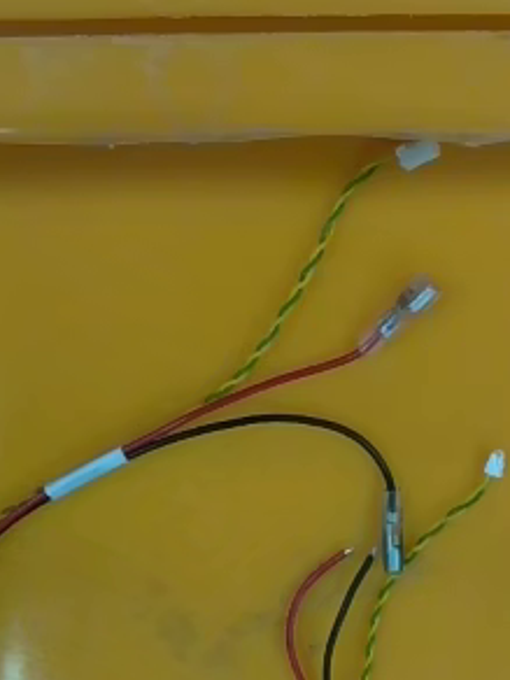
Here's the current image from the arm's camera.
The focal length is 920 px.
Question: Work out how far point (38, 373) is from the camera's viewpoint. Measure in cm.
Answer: 22.5

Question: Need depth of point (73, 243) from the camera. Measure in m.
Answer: 0.216

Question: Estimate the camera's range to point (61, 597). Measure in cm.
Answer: 24.3

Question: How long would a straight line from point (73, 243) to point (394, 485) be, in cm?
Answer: 9.7

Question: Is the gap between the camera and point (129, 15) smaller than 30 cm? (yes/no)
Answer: Yes.

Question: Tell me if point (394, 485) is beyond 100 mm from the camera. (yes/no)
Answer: Yes.

